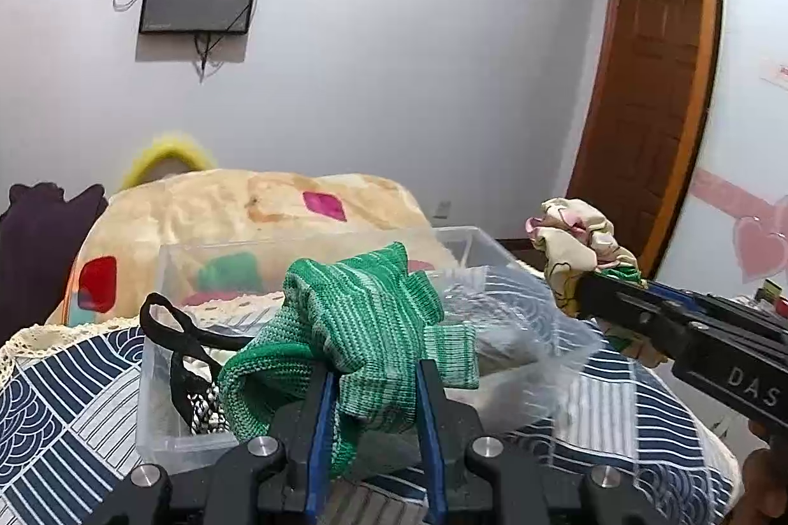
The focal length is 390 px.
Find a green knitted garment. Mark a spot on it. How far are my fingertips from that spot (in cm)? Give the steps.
Where the fingertips would meet: at (376, 376), depth ~ 13.1 cm
Green knitted garment: at (364, 315), depth ~ 11.8 cm
Forward = object depth - fingertip depth = 11.8 - 13.1 = -1.3 cm
Right of the fingertips ~ -0.4 cm
Down from the fingertips ~ -2.2 cm
Straight-line distance = sqrt(forward**2 + right**2 + down**2) = sqrt((-1.3)**2 + (-0.4)**2 + (-2.2)**2) = 2.6 cm
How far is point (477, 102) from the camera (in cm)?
174.3
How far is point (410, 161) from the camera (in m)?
1.766
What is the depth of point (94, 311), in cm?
46.6
